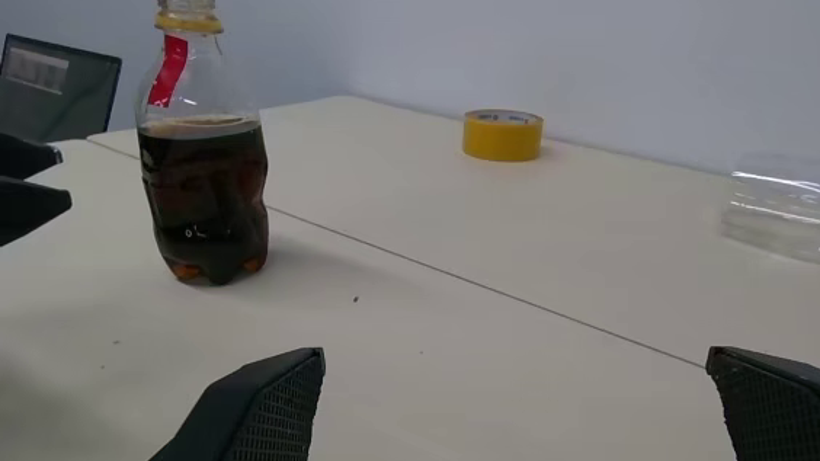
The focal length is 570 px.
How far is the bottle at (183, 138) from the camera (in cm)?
31.3
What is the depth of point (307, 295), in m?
0.339
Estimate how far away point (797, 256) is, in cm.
42.4
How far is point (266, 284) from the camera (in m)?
0.349
